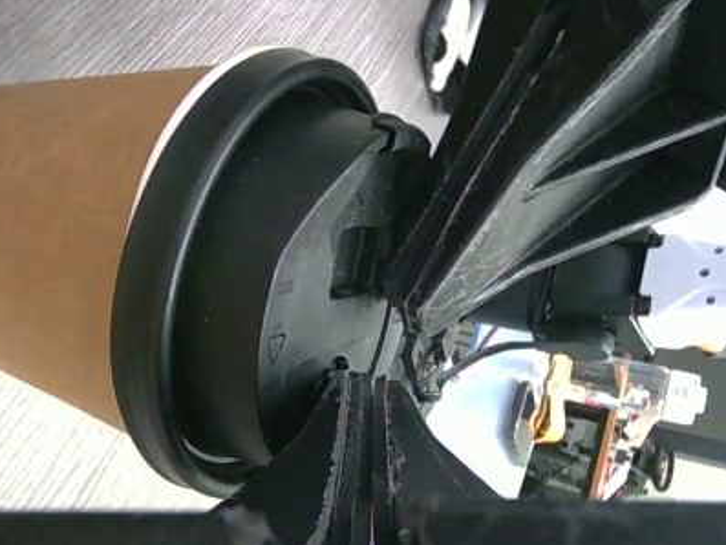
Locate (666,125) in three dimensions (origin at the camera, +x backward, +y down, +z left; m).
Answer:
(-0.150, -0.031, -0.064)

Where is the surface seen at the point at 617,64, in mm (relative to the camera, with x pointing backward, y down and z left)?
(-126, -37, -45)

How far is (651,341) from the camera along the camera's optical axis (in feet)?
1.51

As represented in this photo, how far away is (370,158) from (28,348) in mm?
73

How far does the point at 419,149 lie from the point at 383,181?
1.6cm

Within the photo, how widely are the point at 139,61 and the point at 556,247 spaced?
0.477 feet

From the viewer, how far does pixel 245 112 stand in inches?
4.70

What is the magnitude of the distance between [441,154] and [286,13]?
0.18 m

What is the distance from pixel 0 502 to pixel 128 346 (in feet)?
0.41

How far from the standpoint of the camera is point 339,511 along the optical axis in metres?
0.08

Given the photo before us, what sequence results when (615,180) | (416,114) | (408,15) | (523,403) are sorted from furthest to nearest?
(523,403) → (416,114) → (408,15) → (615,180)

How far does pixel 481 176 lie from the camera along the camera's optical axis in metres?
0.14

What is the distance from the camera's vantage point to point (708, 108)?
0.491 feet

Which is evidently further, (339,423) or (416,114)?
(416,114)

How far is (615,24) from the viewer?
12.5cm

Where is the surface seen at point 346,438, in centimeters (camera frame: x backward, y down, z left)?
(-10.3, 2.4, 0.2)

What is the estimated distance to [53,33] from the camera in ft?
0.65

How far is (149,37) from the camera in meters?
0.23

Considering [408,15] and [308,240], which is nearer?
[308,240]

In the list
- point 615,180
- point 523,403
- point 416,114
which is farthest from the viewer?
point 523,403

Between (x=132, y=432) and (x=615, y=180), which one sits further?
(x=615, y=180)

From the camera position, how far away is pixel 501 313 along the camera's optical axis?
515mm

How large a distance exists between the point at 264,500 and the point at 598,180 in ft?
0.37
